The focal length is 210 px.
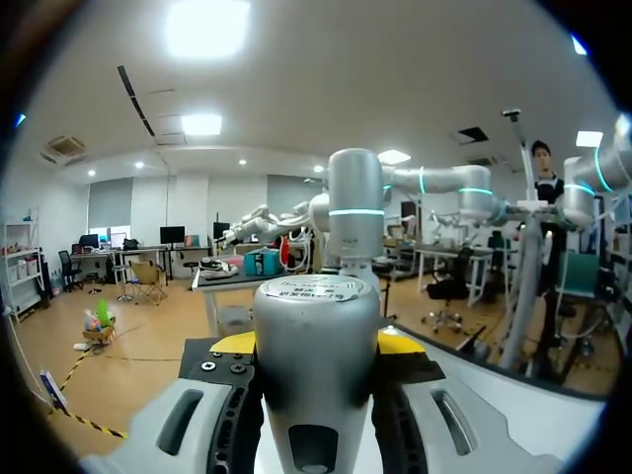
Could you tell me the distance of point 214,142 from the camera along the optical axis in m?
3.053

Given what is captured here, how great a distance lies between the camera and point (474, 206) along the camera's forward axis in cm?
54.0

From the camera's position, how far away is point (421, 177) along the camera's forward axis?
65.6cm

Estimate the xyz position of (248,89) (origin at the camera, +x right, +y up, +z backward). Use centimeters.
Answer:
(-81.7, 174.1, -176.3)

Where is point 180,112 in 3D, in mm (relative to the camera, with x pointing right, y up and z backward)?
(-1842, 1733, -1849)

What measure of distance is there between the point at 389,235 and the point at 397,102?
289.8 cm

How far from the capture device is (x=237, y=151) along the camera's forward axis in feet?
11.217

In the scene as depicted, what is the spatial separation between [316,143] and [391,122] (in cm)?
146.7

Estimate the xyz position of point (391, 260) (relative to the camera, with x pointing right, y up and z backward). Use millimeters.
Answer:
(789, -176, -2258)

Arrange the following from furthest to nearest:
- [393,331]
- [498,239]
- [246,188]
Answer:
[246,188]
[498,239]
[393,331]

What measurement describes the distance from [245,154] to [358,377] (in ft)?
13.969

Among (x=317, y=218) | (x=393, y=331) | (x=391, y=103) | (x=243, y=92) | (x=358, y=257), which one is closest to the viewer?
(x=358, y=257)

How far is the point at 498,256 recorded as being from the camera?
326.1cm

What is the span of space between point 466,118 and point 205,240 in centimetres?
544.3

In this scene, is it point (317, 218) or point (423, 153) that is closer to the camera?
point (317, 218)

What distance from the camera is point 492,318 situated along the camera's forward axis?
73.78 inches

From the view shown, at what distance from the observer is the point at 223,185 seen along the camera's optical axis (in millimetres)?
4441

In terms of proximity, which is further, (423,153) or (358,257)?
(423,153)

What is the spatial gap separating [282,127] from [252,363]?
11.117ft

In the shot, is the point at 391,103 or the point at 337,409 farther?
the point at 391,103

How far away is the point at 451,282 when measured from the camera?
1.955 m

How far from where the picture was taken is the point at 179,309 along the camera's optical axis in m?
2.383

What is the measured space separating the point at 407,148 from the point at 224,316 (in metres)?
3.967
